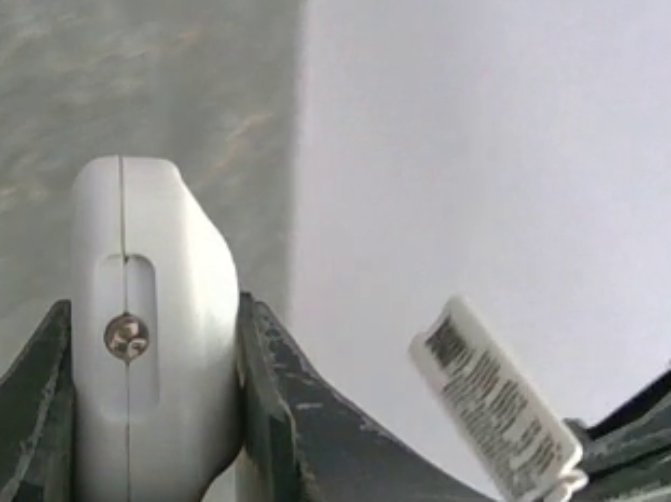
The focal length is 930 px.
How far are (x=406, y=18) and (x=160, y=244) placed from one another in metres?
0.818

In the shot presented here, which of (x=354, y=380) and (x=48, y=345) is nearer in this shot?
(x=48, y=345)

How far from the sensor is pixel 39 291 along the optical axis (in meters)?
0.443

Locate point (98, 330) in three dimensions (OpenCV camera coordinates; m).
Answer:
(-0.027, 0.009, 0.105)

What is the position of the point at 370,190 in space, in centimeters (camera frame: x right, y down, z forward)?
(2.9, -5.8, 89.8)

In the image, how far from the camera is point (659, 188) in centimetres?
85.1

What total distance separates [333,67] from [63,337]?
80.5cm

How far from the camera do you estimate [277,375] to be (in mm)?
112

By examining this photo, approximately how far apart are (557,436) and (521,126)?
0.668 m

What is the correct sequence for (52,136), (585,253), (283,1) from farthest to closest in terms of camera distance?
(585,253)
(283,1)
(52,136)

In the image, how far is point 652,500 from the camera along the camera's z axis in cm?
24.3

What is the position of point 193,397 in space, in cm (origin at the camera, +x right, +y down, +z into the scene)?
(-1.6, 1.7, 10.6)

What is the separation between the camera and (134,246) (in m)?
0.108

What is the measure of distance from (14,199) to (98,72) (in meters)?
0.107

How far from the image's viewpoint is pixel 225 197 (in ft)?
2.274

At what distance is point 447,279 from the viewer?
2.909 feet

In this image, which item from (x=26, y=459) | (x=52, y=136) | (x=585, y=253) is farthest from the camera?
(x=585, y=253)

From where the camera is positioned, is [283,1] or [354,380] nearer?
[283,1]

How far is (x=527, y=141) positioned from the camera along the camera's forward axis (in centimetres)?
87.3

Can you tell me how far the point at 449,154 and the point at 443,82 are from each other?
67 mm

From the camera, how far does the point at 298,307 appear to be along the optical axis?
911 mm

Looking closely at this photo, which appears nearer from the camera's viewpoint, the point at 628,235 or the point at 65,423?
the point at 65,423

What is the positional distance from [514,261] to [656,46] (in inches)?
8.76
